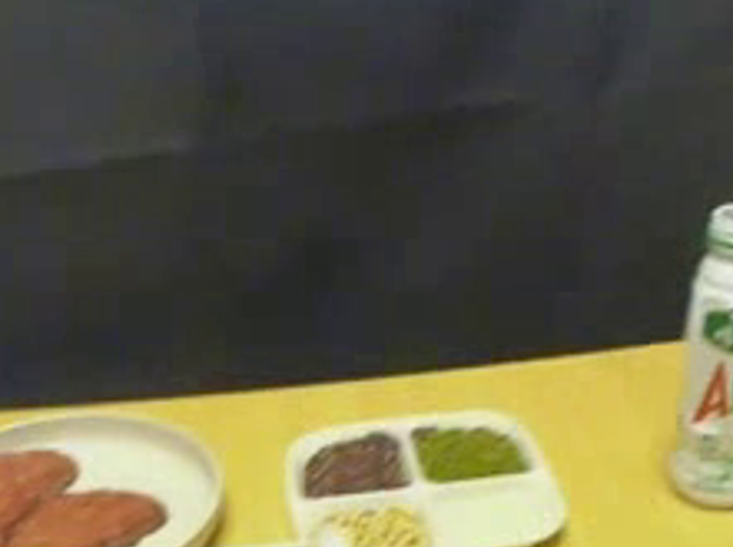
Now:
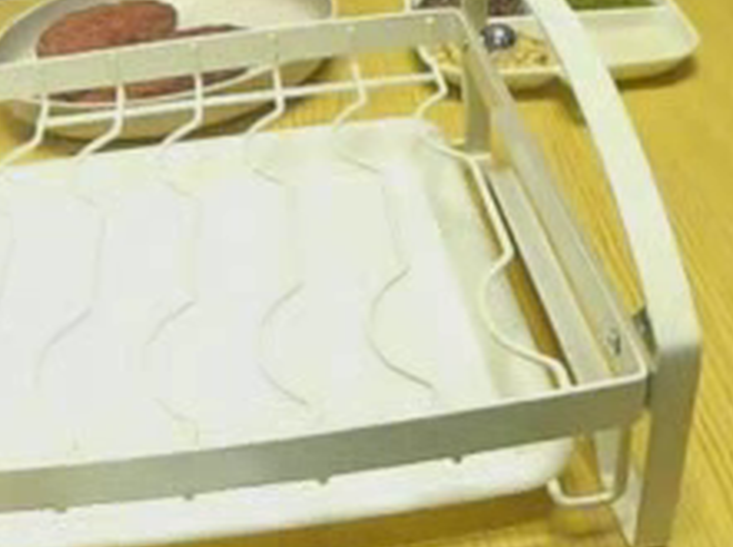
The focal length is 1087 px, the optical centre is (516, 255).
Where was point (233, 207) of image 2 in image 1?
out of view
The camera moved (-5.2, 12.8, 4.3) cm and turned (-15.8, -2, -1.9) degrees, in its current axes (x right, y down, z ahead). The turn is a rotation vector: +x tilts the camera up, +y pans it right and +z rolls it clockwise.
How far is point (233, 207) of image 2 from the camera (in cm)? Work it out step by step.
Same point in image 1: out of view, so can't triangulate
Depth by eye: about 43.8 cm
